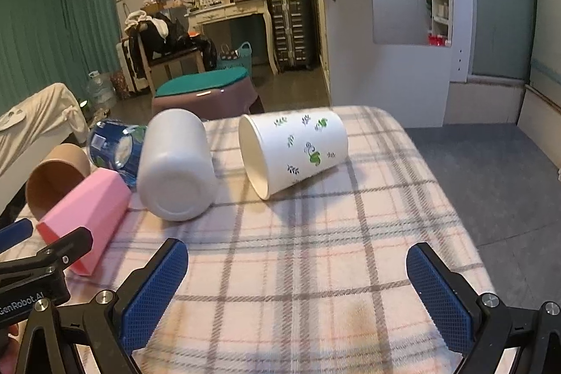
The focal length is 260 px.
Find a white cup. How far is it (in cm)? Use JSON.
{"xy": [285, 147], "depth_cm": 19.6}
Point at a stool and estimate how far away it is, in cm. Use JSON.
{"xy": [216, 94], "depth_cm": 65.8}
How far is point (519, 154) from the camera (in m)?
1.022
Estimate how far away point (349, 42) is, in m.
1.028
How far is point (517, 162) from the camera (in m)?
0.975
